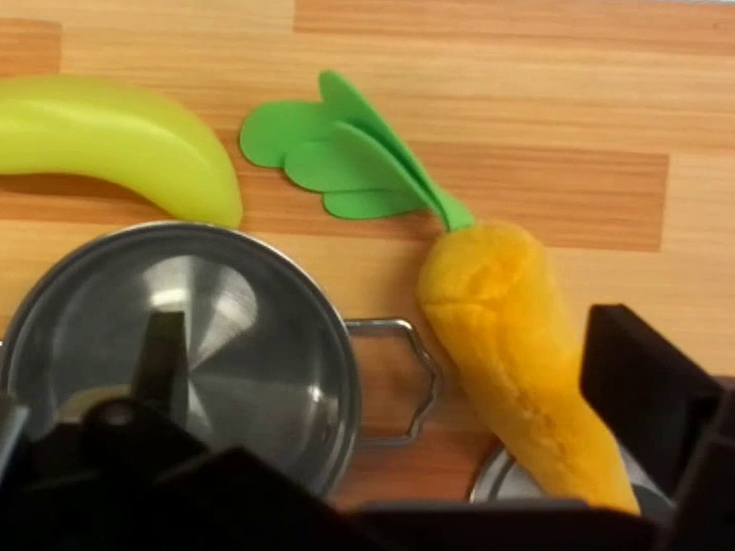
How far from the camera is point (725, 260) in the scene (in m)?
0.259

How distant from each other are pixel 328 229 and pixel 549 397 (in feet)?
0.270

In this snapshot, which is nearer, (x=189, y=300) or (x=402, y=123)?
(x=189, y=300)

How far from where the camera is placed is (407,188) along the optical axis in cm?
23.9

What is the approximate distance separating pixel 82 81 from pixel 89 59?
0.018 meters

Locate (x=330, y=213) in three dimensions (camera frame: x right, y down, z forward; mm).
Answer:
(-12, -20, 239)

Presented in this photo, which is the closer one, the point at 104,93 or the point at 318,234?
the point at 104,93

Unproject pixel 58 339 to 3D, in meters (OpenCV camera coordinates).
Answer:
(-0.088, 0.019, 0.206)

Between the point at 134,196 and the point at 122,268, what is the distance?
3.3cm

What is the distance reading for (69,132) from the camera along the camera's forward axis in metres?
0.198

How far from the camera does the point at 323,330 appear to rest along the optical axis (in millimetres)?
210

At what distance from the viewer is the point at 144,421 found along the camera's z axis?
10.4cm

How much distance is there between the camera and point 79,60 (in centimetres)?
22.1

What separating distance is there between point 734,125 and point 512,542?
0.682 feet

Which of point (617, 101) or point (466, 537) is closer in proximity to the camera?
point (466, 537)

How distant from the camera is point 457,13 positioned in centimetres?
23.7

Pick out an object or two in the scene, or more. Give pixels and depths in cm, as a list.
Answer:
- carrot [518,356]: 20.7 cm
- pot [248,346]: 21.2 cm

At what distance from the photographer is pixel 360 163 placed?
236 mm
